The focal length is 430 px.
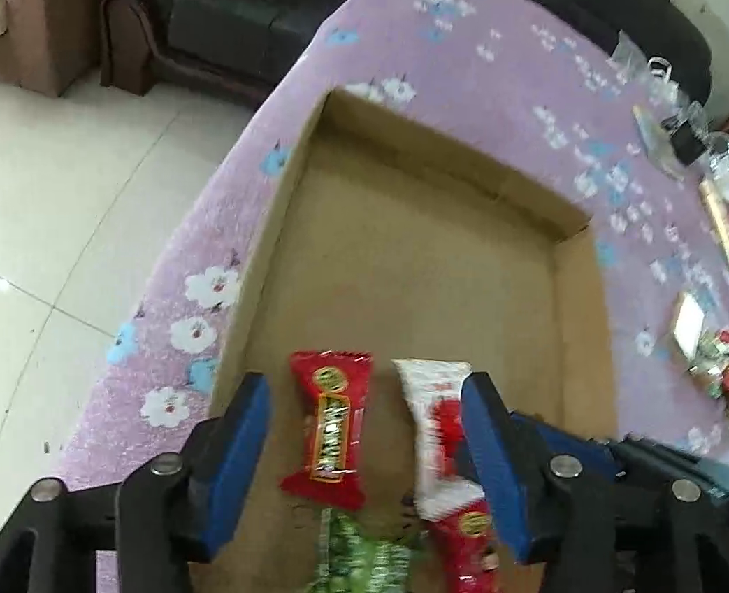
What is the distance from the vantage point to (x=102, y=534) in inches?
2.50

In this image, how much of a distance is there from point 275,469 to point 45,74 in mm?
1300

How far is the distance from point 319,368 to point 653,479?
152mm

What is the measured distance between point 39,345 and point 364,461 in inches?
36.25

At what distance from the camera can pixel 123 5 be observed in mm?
807

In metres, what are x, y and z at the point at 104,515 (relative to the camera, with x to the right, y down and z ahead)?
(-0.051, 0.044, 0.066)

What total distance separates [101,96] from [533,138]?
124.6 cm

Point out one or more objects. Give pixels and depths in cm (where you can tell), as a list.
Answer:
- blurred white-and-red packet (432, 423): 17.7 cm
- red packet (327, 430): 16.0 cm
- black sofa (243, 3): 81.3 cm
- green packet (355, 573): 13.1 cm
- shallow cardboard tray (264, 248)

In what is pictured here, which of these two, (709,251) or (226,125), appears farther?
(226,125)

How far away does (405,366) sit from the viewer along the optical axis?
0.187 m

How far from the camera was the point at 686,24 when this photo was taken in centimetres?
100.6

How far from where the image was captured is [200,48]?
0.901 metres

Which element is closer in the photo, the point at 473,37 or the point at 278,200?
the point at 278,200

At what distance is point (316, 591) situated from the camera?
126mm

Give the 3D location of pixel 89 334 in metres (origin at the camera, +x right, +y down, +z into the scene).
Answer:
(-0.604, 0.091, 0.806)

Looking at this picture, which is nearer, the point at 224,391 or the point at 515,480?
the point at 515,480

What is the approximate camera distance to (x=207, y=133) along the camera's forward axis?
1.088 m

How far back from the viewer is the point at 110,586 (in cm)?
12.0
